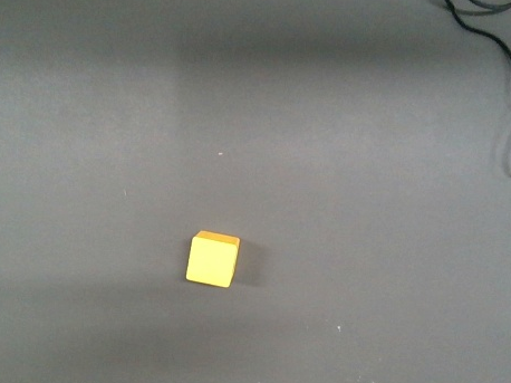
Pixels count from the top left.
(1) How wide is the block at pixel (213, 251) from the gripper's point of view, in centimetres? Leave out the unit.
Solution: 5.1
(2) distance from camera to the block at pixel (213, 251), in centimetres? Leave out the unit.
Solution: 47.9
